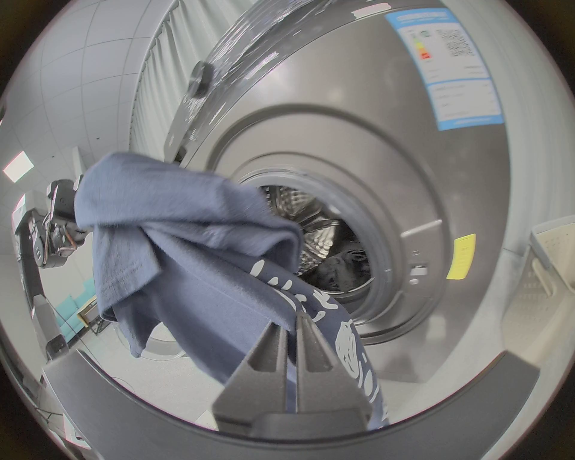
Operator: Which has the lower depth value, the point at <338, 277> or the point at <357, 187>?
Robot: point at <357, 187>
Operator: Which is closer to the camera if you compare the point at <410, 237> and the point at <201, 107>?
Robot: point at <410, 237>
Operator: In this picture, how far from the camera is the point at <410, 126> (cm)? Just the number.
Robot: 8.9
